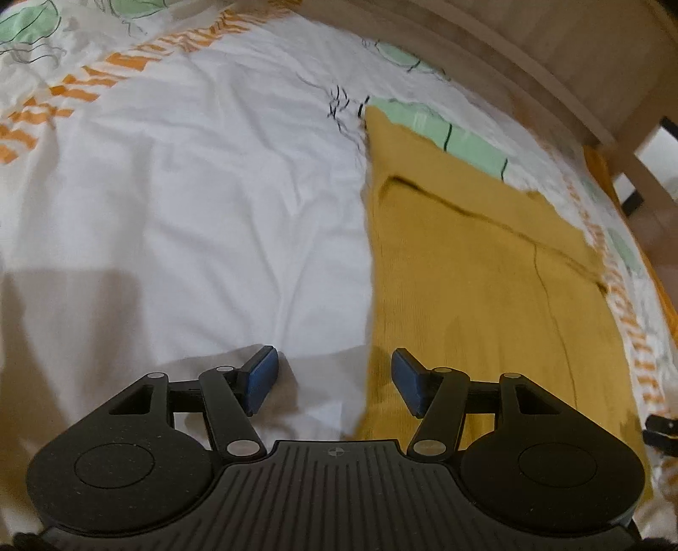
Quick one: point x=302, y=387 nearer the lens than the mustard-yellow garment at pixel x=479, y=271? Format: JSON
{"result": true}
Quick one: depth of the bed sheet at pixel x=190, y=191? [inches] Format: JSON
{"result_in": 6.9}
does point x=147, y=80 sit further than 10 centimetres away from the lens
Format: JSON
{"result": true}
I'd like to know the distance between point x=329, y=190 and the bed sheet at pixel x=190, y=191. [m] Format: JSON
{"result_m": 0.096}
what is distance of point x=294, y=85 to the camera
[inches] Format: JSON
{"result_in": 12.5}
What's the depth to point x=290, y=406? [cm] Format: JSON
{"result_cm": 12.7}
